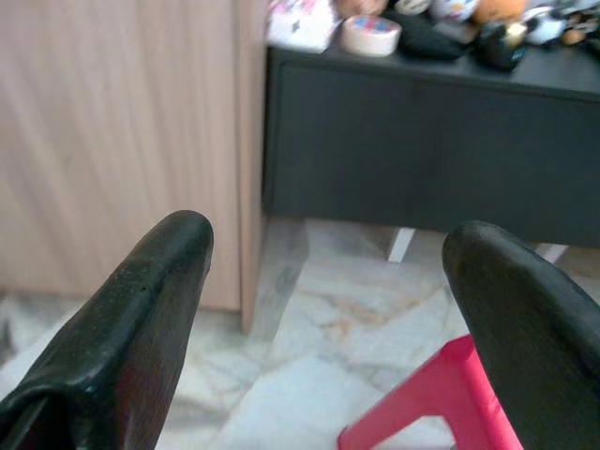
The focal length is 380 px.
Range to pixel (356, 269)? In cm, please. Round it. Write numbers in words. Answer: one hundred one centimetres
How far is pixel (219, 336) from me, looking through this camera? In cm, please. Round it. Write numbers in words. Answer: eighty-three centimetres
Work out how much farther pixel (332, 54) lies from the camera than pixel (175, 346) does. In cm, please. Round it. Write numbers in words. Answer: fifty centimetres
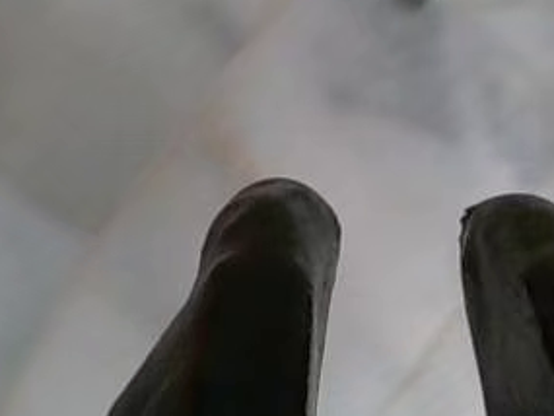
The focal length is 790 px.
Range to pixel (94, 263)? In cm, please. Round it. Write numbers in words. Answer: sixty-five centimetres
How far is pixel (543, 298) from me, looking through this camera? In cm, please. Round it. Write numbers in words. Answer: seven centimetres
